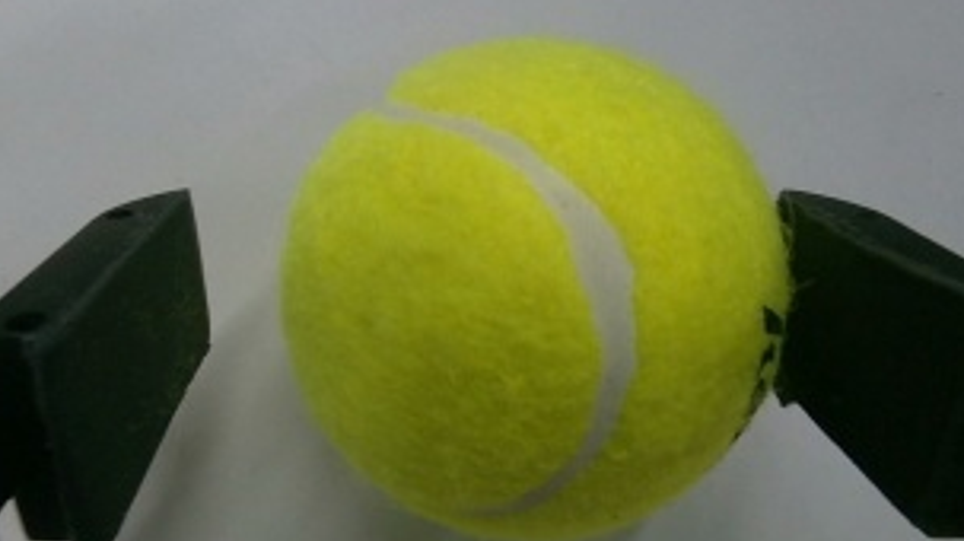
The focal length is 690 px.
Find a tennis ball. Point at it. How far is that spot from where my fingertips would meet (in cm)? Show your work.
Where the fingertips would meet: at (465, 259), depth ≈ 10.8 cm
Tennis ball: at (536, 252), depth ≈ 6.5 cm
Forward = object depth − fingertip depth = 6.5 − 10.8 = -4.3 cm
Right of the fingertips ≈ 0.5 cm
Down from the fingertips ≈ 0.1 cm
Distance = √(forward² + right² + down²) = √((-4.3)² + 0.5² + 0.1²) = 4.3 cm
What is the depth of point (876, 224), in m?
0.084
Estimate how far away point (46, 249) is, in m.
0.119
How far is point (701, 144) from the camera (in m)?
0.074
